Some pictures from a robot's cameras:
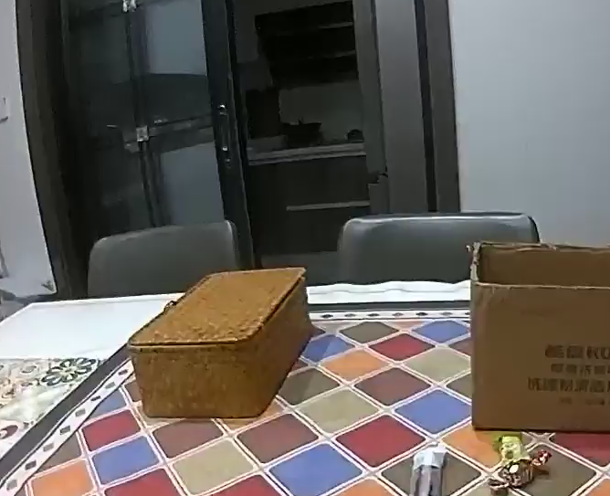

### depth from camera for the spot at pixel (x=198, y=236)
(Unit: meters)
~1.19m.

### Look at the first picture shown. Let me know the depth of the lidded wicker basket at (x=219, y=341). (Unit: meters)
~0.57m.

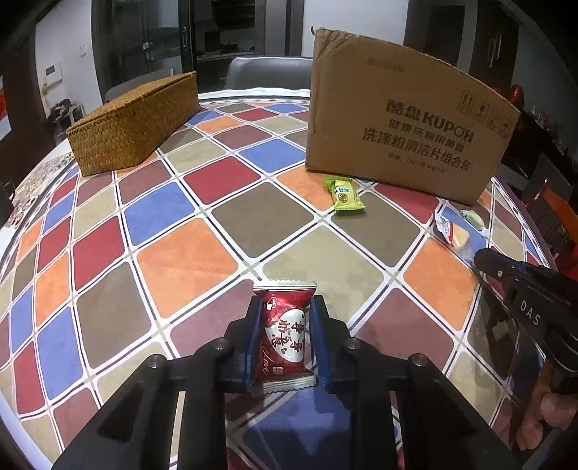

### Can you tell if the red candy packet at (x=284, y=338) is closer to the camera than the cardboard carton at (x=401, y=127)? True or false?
True.

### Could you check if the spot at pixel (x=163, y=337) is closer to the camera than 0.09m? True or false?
False.

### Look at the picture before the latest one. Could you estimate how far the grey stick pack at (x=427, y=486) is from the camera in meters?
~0.41m.

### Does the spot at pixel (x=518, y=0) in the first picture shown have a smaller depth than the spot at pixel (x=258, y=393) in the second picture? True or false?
False.

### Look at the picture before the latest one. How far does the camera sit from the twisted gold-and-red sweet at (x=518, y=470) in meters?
~0.41m.

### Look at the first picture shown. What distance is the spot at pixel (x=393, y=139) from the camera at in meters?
~1.84m.

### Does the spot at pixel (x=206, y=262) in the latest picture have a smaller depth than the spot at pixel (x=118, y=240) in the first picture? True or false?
True.

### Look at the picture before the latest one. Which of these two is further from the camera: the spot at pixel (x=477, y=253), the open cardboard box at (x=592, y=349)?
The spot at pixel (x=477, y=253).

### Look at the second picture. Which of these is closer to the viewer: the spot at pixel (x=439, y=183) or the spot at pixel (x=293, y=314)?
The spot at pixel (x=293, y=314).

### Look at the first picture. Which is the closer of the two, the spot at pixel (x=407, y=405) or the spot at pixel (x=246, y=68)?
The spot at pixel (x=407, y=405).

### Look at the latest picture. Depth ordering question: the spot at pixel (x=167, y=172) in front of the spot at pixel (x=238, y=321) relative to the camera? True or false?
False.

